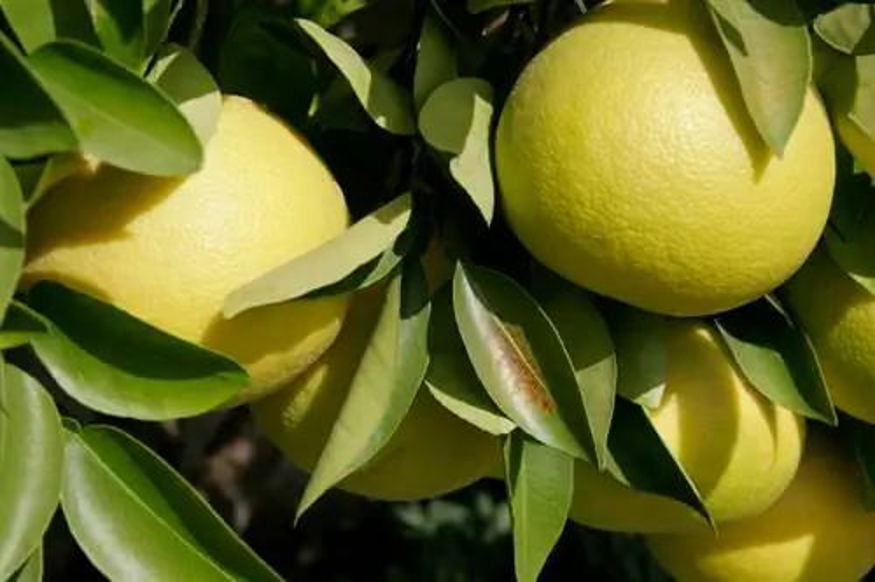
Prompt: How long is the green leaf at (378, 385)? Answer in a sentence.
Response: It's 0.111 m long.

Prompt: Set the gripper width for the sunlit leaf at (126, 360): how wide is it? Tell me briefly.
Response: Approximately 0.037 m.

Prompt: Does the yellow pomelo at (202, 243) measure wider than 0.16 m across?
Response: no

